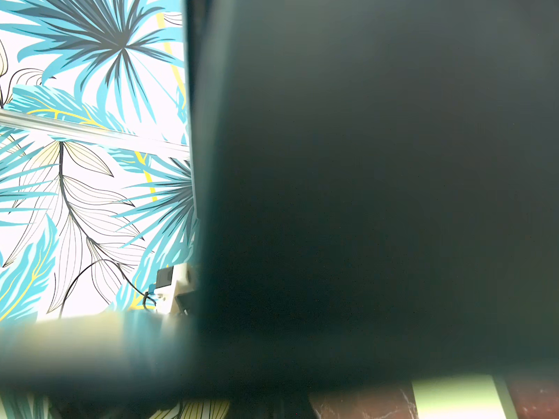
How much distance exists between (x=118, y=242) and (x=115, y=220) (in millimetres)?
60

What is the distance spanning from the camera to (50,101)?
612 mm

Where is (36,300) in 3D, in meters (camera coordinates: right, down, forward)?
(-0.581, 0.202, 0.533)

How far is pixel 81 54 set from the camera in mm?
504

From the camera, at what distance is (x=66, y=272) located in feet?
1.872

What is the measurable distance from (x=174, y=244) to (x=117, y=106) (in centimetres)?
39.2

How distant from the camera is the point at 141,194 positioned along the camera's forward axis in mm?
698

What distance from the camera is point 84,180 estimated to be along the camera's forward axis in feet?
2.158

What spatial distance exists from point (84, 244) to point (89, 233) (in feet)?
0.098

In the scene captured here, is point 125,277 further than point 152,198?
No

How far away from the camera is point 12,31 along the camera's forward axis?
46.1 cm

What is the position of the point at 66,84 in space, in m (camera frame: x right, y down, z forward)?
(-0.546, -0.298, 0.568)

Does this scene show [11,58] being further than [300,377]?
Yes

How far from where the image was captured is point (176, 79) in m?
0.558

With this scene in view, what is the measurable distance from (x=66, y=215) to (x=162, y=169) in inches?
10.94

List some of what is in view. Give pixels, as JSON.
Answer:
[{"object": "drawer", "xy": [391, 181]}]

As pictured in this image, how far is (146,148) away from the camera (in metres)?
0.738

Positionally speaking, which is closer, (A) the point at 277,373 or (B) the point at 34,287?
(A) the point at 277,373
